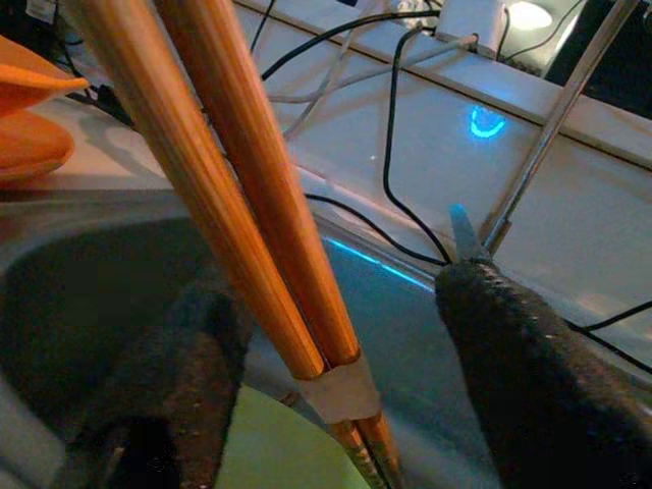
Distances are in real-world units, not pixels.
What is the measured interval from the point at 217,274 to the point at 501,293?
0.06m

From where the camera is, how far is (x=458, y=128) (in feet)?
1.51

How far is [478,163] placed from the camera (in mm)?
459

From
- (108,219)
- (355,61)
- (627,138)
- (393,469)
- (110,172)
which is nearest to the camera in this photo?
(393,469)

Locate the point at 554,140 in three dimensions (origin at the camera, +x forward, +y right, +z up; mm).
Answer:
(439, 248, 108)

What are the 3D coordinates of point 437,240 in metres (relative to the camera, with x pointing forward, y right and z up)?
(0.473, 0.129, -0.002)

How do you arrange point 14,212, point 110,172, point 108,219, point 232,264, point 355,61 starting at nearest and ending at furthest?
point 232,264 → point 14,212 → point 108,219 → point 110,172 → point 355,61

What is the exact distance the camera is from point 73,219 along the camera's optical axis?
228 mm

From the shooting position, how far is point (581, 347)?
64 mm

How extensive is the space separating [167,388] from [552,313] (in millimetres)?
66

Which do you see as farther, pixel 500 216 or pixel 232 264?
pixel 500 216

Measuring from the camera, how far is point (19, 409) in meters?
0.11

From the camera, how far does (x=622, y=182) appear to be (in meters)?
0.43

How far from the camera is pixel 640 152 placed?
16.10 inches

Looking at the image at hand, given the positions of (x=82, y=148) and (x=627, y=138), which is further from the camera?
(x=627, y=138)

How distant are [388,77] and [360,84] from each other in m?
0.04

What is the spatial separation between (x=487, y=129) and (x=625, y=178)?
153 millimetres

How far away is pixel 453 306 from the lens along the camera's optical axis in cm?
9.4

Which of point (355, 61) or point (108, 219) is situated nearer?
point (108, 219)

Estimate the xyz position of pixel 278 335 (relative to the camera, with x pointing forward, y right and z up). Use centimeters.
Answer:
(7.9, -0.9, -1.9)

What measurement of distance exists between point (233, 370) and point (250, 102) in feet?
0.16

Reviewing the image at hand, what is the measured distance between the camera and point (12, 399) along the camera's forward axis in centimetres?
11.4

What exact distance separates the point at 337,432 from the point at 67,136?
300 mm
